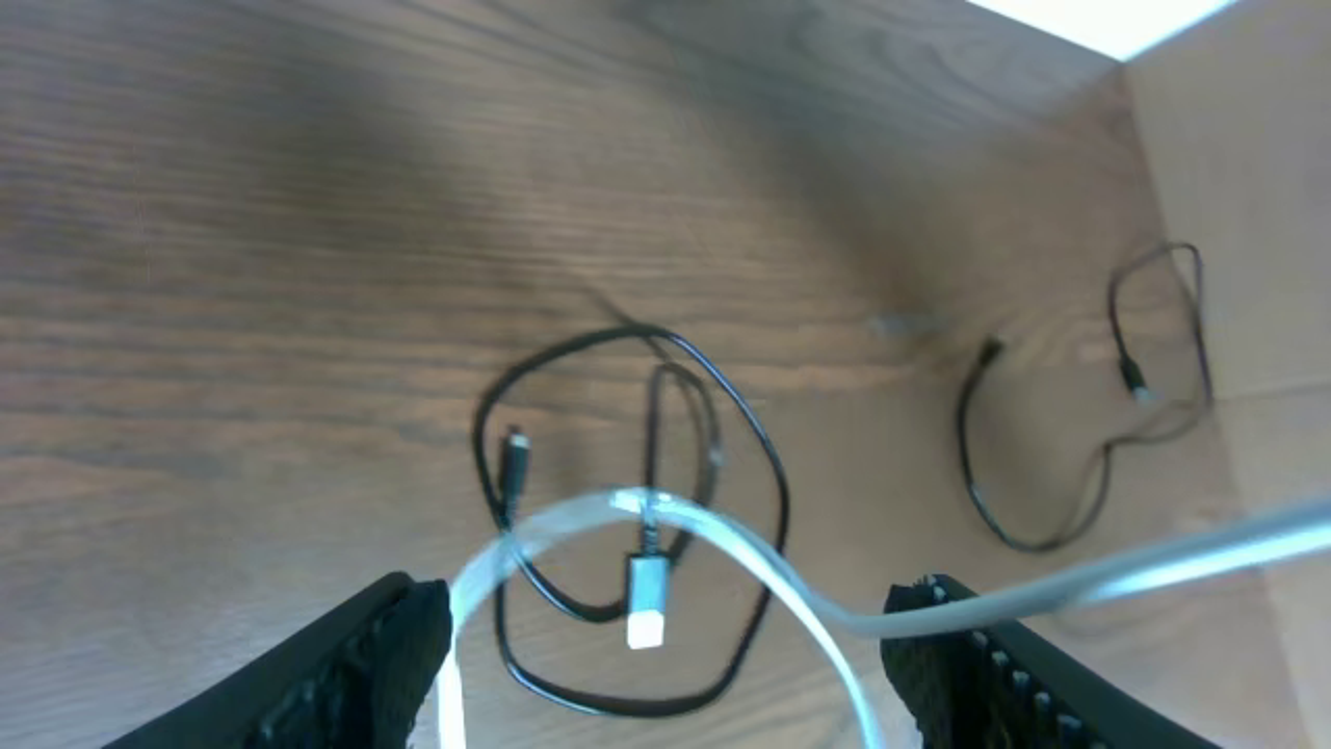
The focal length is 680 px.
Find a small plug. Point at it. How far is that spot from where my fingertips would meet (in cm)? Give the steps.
Where the fingertips would meet: at (664, 614), depth ≈ 9.5 cm
Small plug: at (649, 564), depth ≈ 33.6 cm
Ahead = object depth - fingertip depth = 33.6 - 9.5 = 24.1 cm
Right of the fingertips ≈ -0.9 cm
Down from the fingertips ≈ 6.0 cm
Total distance = sqrt(ahead^2 + right^2 + down^2) = sqrt(24.1^2 + (-0.9)^2 + 6.0^2) = 24.9 cm
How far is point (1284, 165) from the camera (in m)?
0.683
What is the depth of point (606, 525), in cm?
32.9
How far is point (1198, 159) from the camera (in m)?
0.738
